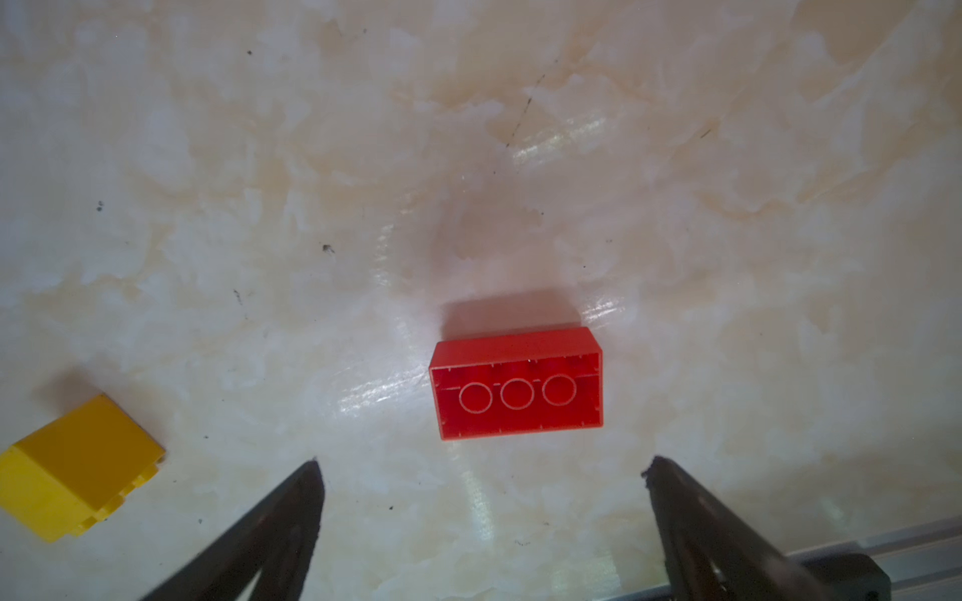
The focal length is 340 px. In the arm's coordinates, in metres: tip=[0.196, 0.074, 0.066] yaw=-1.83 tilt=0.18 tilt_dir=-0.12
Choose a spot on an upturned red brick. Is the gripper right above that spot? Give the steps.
Upturned red brick: pixel (517, 385)
Going straight down, the gripper lands at: (486, 404)
Error right in the image ≈ 0.012 m
Error up in the image ≈ 0.006 m
Image right, in the arm's axes = (cos(yaw), sin(yaw)) = (cos(-1.83), sin(-1.83)) = (-0.256, -0.967)
Image up, in the arm's axes = (-sin(yaw), cos(yaw)) = (0.967, -0.256)
Move = error right × image right + error up × image up = 0.012 × (-0.256, -0.967) + 0.006 × (0.967, -0.256) = (0.003, -0.013) m
Goal = tip + move = (0.196, 0.074) + (0.003, -0.013) = (0.199, 0.061) m
Length of the move = √(0.003² + (-0.013)²) = 0.013 m
Lined up (within 0.02 m)? 0.013 < 0.02, so yes
